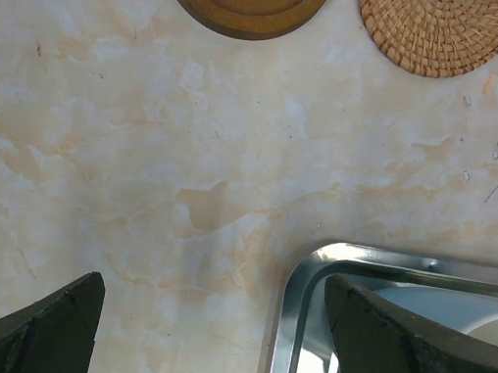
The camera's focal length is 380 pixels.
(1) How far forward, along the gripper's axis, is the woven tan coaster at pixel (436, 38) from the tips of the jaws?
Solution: In the gripper's forward direction, the gap from the tips to the woven tan coaster at pixel (436, 38) measures 16.2 cm.
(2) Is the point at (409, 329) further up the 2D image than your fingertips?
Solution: No.
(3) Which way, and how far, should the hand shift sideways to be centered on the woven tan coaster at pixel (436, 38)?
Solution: The sideways correction needed to align the end effector with the woven tan coaster at pixel (436, 38) is 13.5 cm right.
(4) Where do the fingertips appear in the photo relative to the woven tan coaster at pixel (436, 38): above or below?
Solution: In the photo, the fingertips are below the woven tan coaster at pixel (436, 38).
